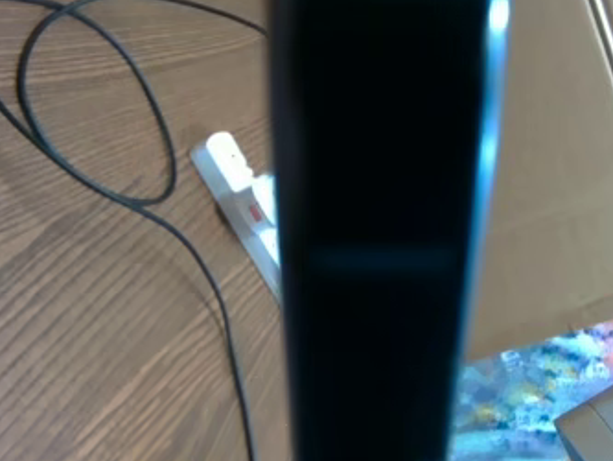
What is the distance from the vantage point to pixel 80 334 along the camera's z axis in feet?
1.352

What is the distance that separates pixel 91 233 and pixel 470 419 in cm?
88.3

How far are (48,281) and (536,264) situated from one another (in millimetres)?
786

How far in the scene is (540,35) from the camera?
87.3 cm

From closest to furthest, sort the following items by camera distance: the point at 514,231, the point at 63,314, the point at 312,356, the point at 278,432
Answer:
the point at 312,356
the point at 63,314
the point at 278,432
the point at 514,231

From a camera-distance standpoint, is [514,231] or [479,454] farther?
[479,454]

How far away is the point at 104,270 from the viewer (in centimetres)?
45.5

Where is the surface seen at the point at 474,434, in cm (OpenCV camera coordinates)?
(32.7, 39.8, 111.8)

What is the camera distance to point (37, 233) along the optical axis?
0.417 meters

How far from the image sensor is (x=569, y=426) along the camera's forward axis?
0.440ft

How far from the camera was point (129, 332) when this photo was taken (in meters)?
0.451

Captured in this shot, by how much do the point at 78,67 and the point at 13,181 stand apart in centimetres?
14.2

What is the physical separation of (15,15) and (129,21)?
14.3 cm

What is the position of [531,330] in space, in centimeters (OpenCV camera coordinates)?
(39.2, 17.5, 100.0)

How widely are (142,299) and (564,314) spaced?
760 mm

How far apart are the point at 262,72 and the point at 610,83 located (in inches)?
20.07

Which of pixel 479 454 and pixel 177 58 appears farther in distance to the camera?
pixel 479 454

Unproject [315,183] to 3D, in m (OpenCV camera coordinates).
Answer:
(0.001, -0.003, 0.043)

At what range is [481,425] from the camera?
3.635 feet

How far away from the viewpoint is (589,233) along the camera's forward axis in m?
0.927

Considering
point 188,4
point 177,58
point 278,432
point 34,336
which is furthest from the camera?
point 188,4

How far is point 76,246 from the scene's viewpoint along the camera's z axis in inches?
17.41
